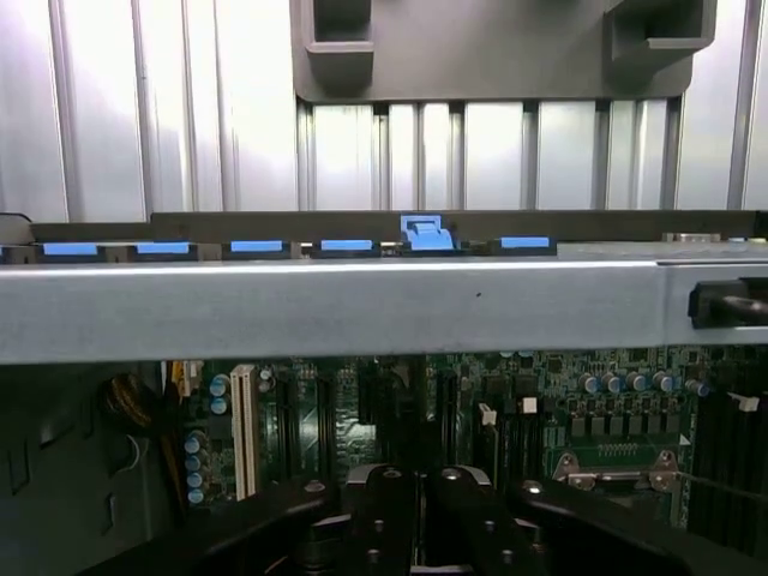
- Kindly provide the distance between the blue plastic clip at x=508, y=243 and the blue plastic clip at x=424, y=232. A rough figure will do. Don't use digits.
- Two centimetres.
